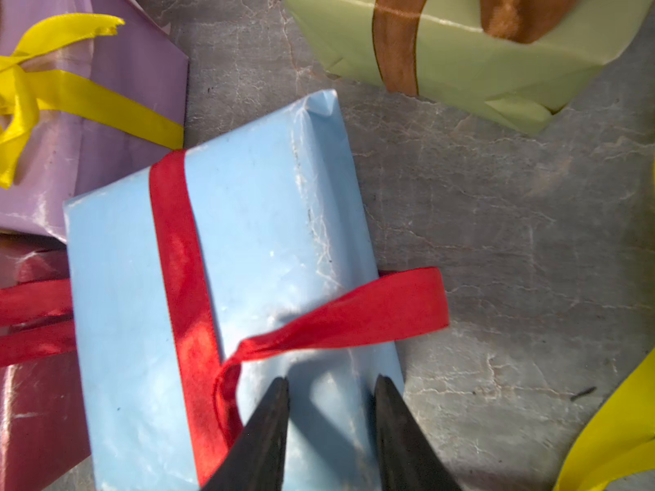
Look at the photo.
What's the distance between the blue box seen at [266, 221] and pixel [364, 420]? approximately 0.066 meters
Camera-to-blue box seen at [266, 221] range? approximately 0.096 meters
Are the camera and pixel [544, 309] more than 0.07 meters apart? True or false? true
